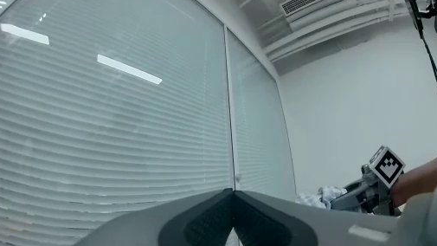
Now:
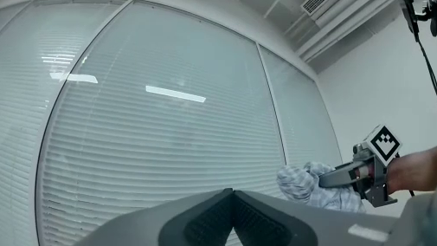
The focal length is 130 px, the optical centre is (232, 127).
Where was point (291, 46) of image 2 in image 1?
[260, 42]
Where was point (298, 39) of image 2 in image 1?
[268, 37]
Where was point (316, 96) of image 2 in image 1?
[274, 94]
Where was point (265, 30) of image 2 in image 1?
[237, 18]
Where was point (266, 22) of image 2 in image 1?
[242, 12]
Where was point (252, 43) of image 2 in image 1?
[219, 24]
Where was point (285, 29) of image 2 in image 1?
[258, 25]
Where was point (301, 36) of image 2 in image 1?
[272, 36]
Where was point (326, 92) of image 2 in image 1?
[285, 93]
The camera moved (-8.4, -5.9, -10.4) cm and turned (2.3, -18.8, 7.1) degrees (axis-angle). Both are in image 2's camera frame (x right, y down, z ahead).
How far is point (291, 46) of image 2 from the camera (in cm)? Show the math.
Match in image 1: (260, 42)
Lens distortion: too large to triangulate
Depth by eye ≈ 172.2 cm
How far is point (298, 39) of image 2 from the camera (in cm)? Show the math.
Match in image 1: (268, 37)
Lens distortion: too large to triangulate
Depth by eye ≈ 189.5 cm
